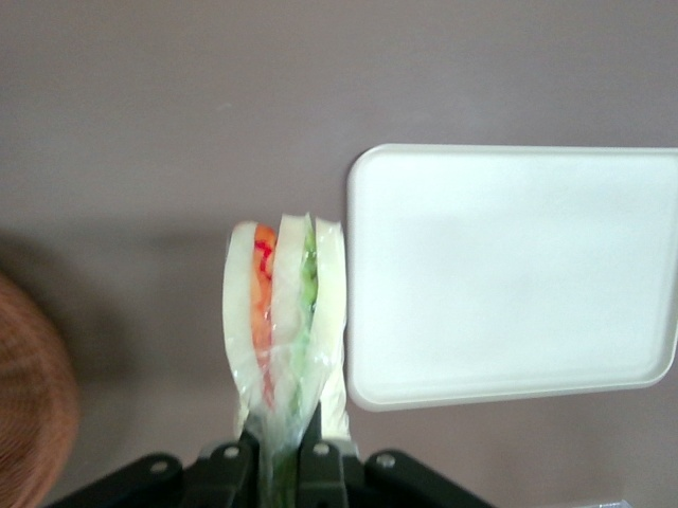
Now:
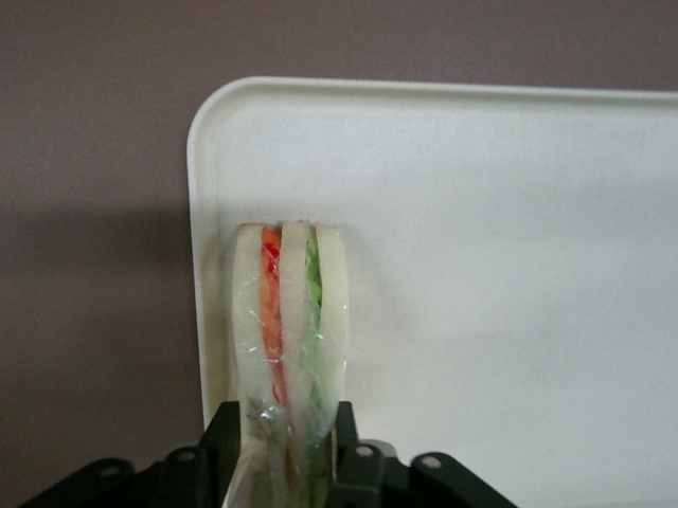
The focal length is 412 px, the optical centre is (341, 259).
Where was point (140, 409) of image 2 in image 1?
hidden
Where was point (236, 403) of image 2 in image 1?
on the gripper
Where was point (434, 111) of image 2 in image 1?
[469, 160]
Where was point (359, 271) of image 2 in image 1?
[429, 242]
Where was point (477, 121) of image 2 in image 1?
[490, 164]
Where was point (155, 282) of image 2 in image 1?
hidden
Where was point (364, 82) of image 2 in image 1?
[435, 146]
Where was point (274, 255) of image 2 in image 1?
moved
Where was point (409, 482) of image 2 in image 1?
on the gripper
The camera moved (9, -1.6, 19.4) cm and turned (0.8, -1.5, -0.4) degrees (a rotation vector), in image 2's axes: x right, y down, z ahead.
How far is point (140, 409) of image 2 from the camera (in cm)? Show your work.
Same point in image 1: hidden, so can't triangulate
Depth by eye: about 21.7 cm
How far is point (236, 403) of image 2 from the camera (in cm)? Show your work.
Same point in image 1: it moves with the camera, so can't triangulate
Depth by eye: about 15.1 cm
